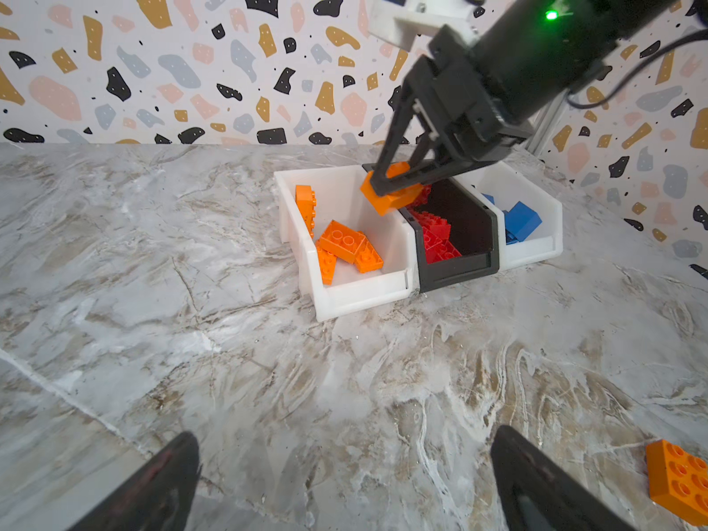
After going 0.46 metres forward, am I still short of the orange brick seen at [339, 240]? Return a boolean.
False
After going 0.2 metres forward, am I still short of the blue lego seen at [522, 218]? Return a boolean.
True
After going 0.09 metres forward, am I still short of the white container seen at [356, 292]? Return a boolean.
True
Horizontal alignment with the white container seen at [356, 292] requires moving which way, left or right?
Going by the photo, right.
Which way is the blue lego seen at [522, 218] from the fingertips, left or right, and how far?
Roughly 25.5 centimetres right for the blue lego seen at [522, 218].
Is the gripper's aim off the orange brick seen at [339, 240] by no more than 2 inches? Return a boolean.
True
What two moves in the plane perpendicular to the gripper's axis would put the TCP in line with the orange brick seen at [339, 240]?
To center the orange brick seen at [339, 240] on the tool axis, the gripper moves 0.1 centimetres left and 3.5 centimetres down.
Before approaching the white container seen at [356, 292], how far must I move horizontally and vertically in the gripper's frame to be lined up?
To center the white container seen at [356, 292] on the tool axis, the gripper moves 1.7 centimetres right and 5.9 centimetres down.
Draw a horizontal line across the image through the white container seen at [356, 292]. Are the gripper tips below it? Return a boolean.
True.
